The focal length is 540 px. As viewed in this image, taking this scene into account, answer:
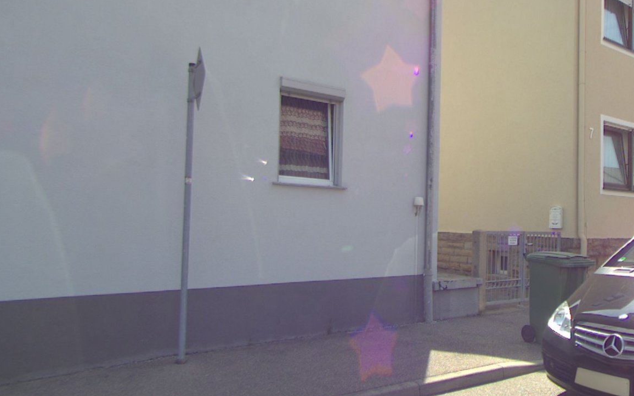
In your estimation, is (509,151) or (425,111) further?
(509,151)

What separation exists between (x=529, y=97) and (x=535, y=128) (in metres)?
0.61

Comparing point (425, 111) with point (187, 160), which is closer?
point (187, 160)

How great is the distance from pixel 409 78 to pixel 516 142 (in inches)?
162

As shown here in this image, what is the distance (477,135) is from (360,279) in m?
5.74

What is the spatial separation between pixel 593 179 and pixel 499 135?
2069 mm

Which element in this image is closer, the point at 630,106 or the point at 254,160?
the point at 254,160

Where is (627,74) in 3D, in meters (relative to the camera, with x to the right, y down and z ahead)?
(6.40, -2.48, 10.37)

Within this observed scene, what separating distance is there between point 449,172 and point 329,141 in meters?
5.90

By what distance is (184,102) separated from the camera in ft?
18.1

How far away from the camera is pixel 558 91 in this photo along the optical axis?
377 inches

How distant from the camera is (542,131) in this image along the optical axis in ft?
32.2

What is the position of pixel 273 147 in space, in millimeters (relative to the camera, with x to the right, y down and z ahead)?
(-472, -544, 6277)

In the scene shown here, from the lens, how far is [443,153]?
39.9ft

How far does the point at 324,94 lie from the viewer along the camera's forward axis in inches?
272

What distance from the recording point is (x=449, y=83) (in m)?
12.1

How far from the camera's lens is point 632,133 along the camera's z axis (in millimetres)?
11211

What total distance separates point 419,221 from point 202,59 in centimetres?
346

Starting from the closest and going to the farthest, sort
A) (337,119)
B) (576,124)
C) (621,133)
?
1. (337,119)
2. (576,124)
3. (621,133)

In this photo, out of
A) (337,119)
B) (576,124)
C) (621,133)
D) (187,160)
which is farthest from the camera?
(621,133)

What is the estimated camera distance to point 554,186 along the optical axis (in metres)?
9.55

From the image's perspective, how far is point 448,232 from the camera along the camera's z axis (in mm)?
11892

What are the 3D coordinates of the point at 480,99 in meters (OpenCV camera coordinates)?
(3.51, -2.06, 11.28)
